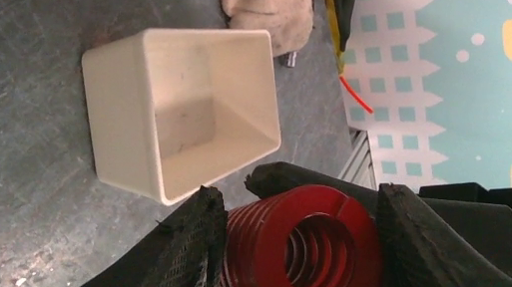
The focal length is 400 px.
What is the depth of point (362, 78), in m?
0.792
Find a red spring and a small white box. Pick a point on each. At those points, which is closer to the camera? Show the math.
Red spring: pixel (303, 261), depth ≈ 9.3 cm
Small white box: pixel (182, 100), depth ≈ 35.3 cm
Comparison: 9.3 < 35.3
Closer to the camera: red spring
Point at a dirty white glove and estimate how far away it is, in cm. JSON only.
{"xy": [276, 5], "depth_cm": 45.6}
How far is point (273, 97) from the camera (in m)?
0.365
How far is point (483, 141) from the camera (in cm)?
74.0
